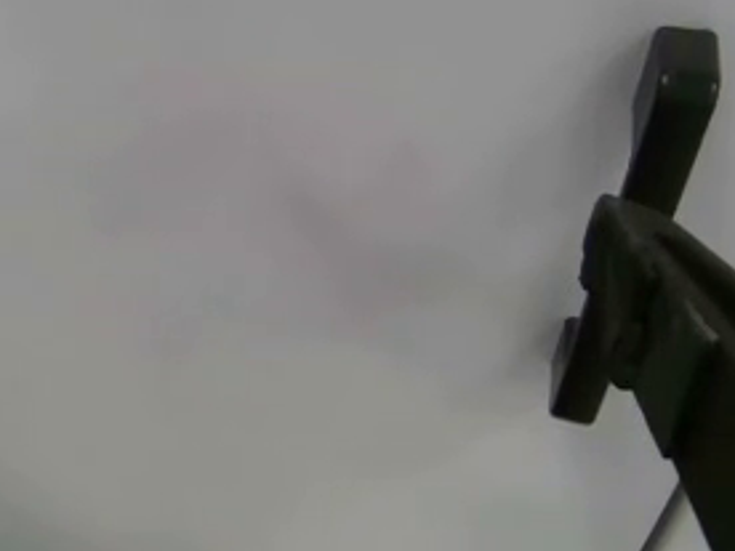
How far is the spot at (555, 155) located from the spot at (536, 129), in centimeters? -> 0.8cm
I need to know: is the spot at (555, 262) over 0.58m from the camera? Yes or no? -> no
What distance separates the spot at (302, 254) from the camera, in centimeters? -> 25.8cm
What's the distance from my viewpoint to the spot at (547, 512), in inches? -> 12.0in
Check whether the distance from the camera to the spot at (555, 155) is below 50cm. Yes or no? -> yes
